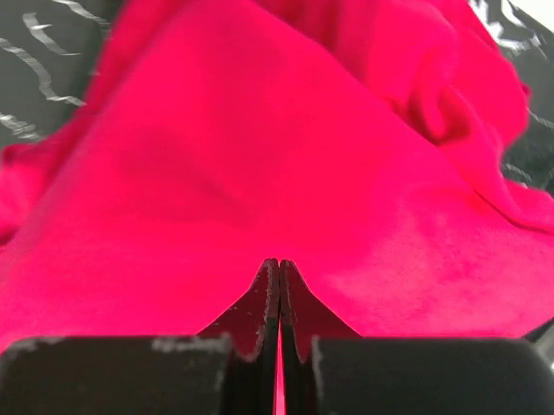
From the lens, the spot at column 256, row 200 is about 151 mm away.
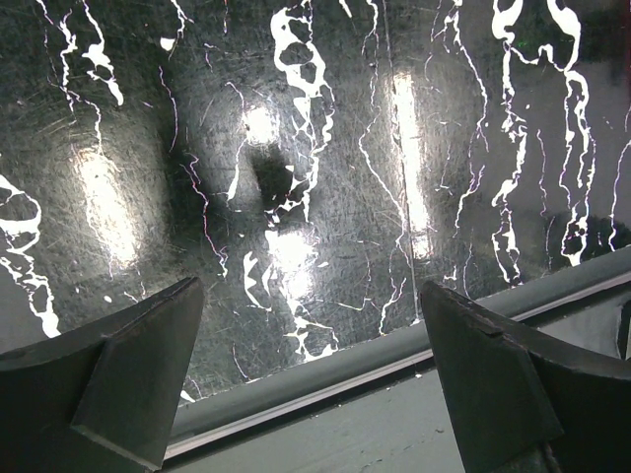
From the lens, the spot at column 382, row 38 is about 206 mm away.
